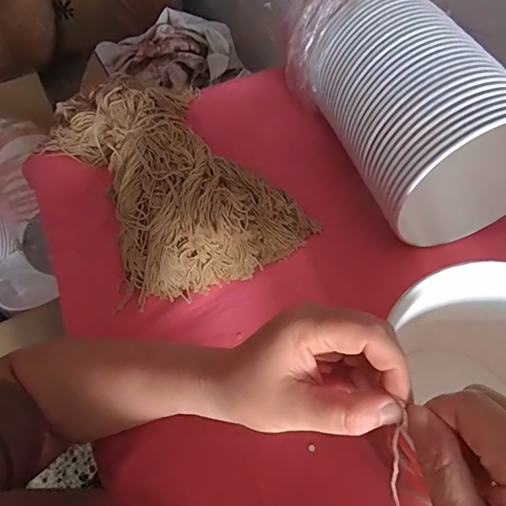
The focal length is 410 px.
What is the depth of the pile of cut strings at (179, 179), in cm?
49.6
